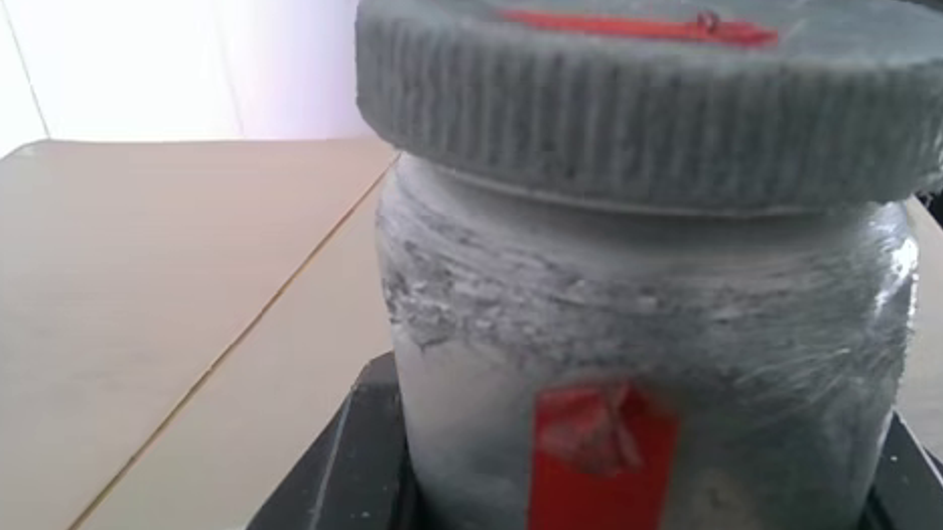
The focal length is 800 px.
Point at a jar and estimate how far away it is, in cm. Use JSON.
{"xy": [641, 436], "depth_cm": 5.5}
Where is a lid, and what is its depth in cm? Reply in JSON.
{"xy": [665, 79], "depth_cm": 5.0}
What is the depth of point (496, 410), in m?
0.059
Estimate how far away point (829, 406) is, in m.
0.058
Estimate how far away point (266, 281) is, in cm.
48.9
